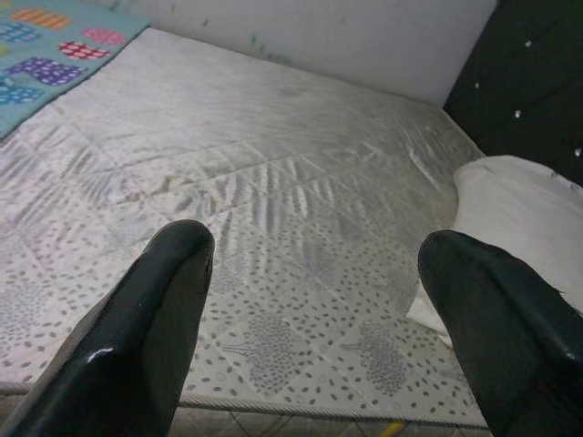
The z-distance from the camera to the surface at [485, 168] is eight hundred eighty-four millimetres.
Looking through the camera, the surface at [25, 28] is about one thousand eighteen millimetres away.
The surface at [290, 268] appears at a camera distance of six hundred two millimetres.
Of the pair the surface at [230, 88] and the surface at [381, 404], the one farther out is the surface at [230, 88].
From where the picture was taken, the surface at [342, 162] is about nine hundred fifty-one millimetres away.
From where the picture was taken, the surface at [206, 134] is about eight hundred sixty-six millimetres away.
In the real scene, the surface at [342, 162] and the surface at [230, 88] are separated by four hundred thirty-eight millimetres, point to point.
